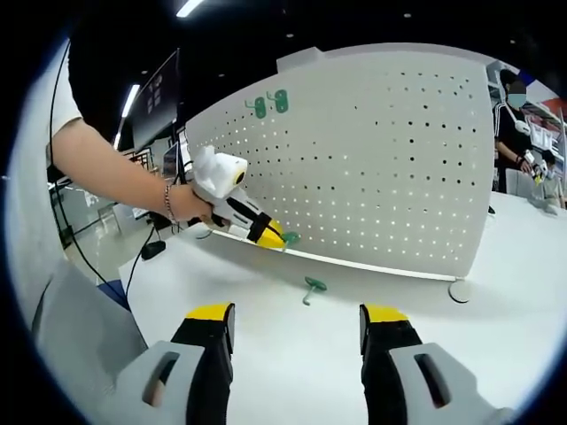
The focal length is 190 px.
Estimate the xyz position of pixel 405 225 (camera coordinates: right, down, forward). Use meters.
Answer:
(0.177, 0.012, 0.261)

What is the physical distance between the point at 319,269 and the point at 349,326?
143 mm

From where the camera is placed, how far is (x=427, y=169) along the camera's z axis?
0.696ft

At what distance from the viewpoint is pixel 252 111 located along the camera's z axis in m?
0.325

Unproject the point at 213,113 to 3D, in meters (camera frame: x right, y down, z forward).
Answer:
(-0.197, -0.257, 0.382)

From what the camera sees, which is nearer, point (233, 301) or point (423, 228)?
point (423, 228)

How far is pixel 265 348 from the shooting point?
20.3 centimetres

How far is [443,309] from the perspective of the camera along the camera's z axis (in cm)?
19.4

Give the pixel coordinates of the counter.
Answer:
(292, 372)

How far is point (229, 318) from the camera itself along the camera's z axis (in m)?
0.087

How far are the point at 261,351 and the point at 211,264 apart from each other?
0.272 meters

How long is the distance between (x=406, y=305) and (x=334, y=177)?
0.778 feet

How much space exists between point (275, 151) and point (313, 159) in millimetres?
78

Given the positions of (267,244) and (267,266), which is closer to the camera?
(267,244)

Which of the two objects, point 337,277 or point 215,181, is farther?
point 337,277

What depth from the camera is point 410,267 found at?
0.280 metres

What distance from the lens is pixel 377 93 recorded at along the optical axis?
0.205 meters

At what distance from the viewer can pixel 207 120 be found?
0.404 metres
